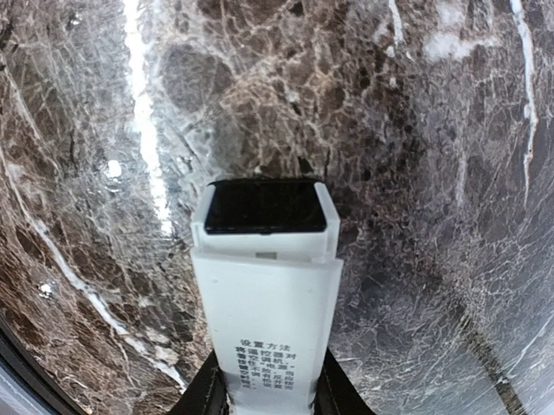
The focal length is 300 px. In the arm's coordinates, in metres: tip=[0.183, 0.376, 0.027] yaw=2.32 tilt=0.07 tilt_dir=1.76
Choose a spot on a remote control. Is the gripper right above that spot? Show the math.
Remote control: pixel (267, 303)
Where the gripper would land: (269, 358)
Offset right in the picture ≈ -0.001 m
Offset up in the picture ≈ 0.043 m
Picture right, in the arm's axes = (cos(yaw), sin(yaw)) = (cos(2.32), sin(2.32)) = (-0.681, 0.732)
Picture up, in the arm's axes = (-sin(yaw), cos(yaw)) = (-0.732, -0.681)
Move = offset right × picture right + offset up × picture up = -0.001 × (-0.681, 0.732) + 0.043 × (-0.732, -0.681) = (-0.031, -0.030) m
Goal = tip + move = (0.183, 0.376) + (-0.031, -0.030) = (0.152, 0.346) m
Distance to move = √((-0.031)² + (-0.030)²) = 0.043 m
Lined up (within 0.02 m)? 0.043 ≥ 0.02, so no
